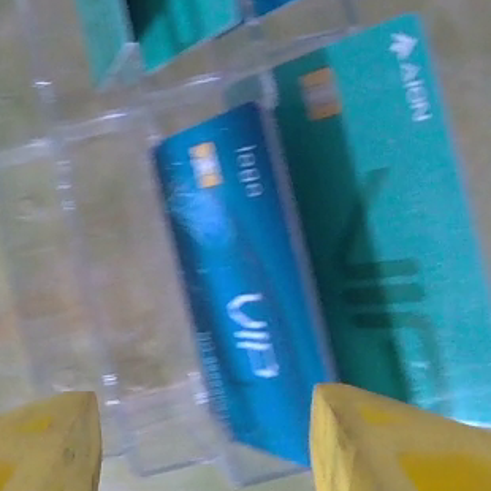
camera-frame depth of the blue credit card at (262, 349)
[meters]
0.151 meters

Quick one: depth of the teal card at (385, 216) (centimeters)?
13.4 centimeters

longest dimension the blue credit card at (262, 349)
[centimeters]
8.5 centimeters

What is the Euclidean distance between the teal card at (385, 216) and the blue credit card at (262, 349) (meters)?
0.045 meters

